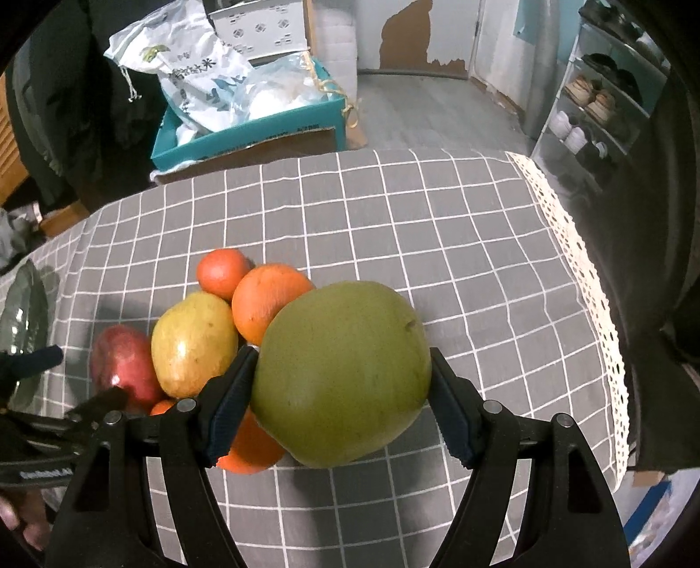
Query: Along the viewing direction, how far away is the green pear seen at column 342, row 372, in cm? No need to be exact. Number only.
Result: 8
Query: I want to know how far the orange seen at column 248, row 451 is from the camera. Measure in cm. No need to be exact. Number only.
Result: 13
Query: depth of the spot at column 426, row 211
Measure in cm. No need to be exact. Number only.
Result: 25
